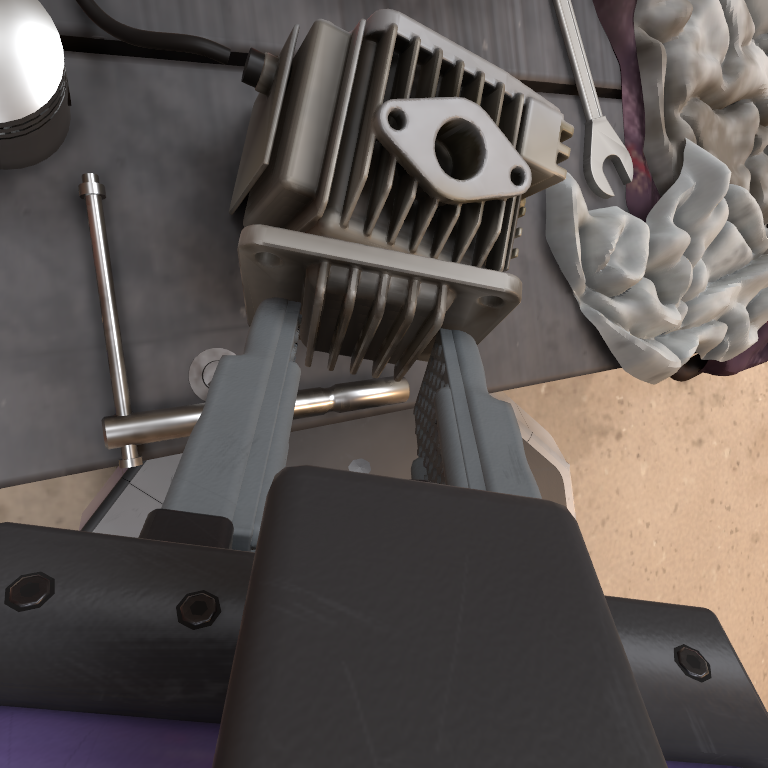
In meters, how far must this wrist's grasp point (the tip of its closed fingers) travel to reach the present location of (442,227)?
0.070

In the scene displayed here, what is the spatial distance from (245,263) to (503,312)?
0.064m

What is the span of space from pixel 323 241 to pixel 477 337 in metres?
0.056

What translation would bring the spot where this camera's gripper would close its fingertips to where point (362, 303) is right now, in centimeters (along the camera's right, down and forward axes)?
(0.1, -1.2, -2.0)

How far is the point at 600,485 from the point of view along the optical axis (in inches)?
37.34

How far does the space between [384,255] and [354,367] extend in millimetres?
47

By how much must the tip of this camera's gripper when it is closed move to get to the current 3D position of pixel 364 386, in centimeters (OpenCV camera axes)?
(-0.3, 0.8, 10.3)

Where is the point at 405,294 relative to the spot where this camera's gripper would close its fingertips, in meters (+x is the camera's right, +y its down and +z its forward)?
(0.011, -0.014, -0.024)

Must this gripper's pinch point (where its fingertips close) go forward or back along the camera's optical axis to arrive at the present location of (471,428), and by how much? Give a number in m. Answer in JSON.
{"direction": "back", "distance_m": 0.038}

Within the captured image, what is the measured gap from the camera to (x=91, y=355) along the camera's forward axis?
0.735 feet

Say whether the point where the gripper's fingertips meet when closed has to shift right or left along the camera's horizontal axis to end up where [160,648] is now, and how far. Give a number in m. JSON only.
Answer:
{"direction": "left", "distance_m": 0.017}

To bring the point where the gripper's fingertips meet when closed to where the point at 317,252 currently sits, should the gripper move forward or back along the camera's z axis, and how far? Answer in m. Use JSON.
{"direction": "back", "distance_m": 0.030}

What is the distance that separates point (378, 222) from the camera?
0.644 ft

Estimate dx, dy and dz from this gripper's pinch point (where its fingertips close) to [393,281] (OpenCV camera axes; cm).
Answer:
(0.8, -1.7, -2.5)

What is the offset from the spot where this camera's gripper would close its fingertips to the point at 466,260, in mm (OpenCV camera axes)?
(36, -38, 54)

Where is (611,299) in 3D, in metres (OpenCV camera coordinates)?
(0.128, -0.048, 0.326)

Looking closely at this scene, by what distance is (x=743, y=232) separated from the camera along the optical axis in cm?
35.9

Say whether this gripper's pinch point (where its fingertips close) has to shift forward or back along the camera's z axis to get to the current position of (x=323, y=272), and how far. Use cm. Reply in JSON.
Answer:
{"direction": "back", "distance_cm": 2.8}

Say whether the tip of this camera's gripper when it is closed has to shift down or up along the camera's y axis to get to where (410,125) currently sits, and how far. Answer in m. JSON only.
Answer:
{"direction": "up", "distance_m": 0.074}

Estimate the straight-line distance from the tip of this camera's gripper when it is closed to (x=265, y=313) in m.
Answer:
0.031
